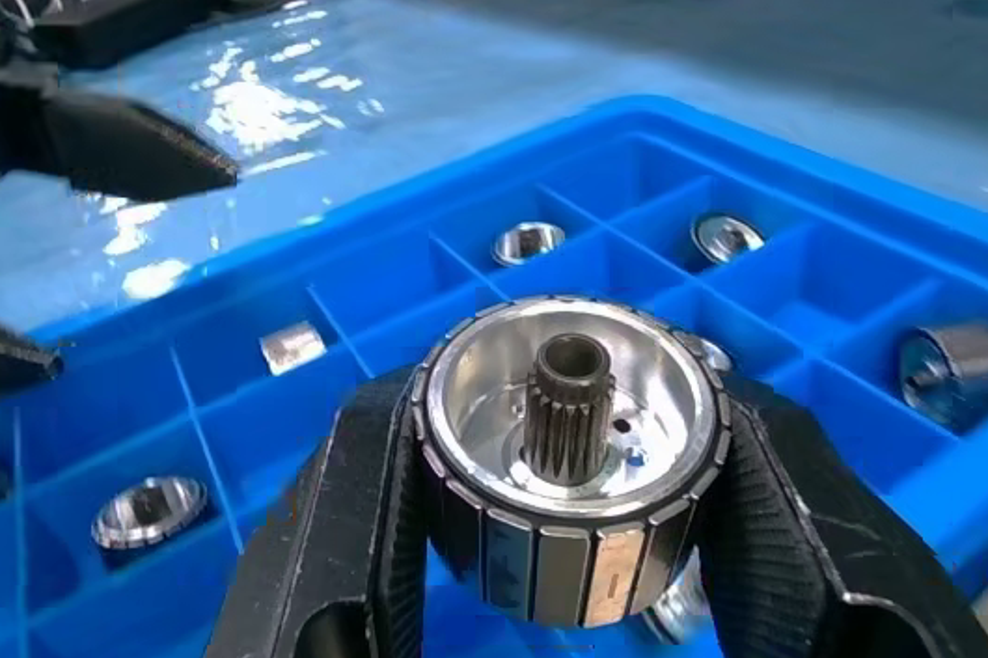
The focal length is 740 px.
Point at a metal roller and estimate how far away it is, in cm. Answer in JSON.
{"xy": [563, 450], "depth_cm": 7.6}
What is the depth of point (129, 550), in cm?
20.6
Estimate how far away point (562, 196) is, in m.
0.306
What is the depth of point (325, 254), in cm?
27.4
